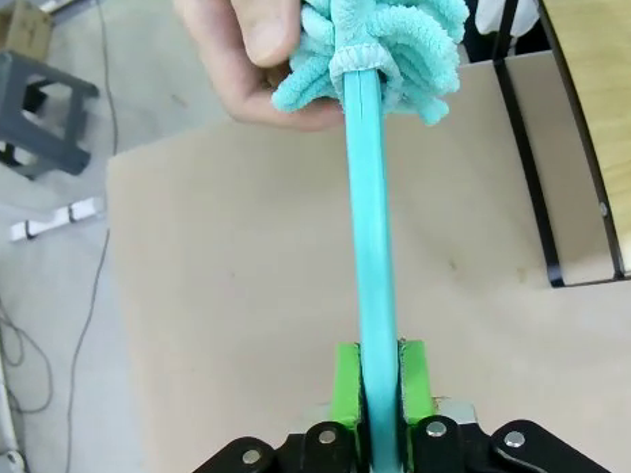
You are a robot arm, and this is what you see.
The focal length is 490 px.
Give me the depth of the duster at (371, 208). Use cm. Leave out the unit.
12.8

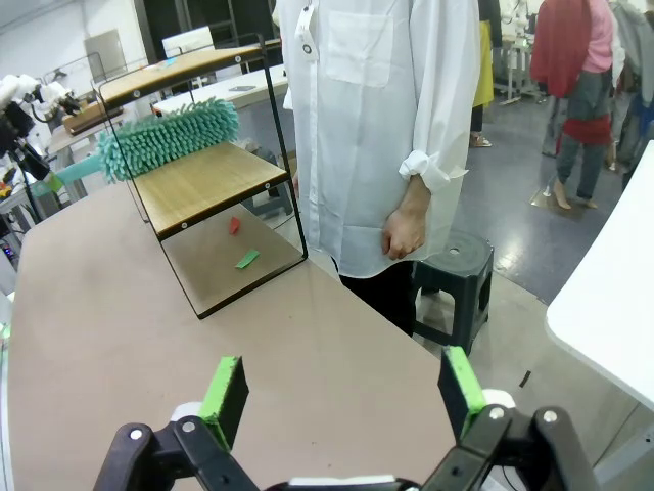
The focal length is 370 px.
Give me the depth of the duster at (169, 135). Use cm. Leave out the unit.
62.3

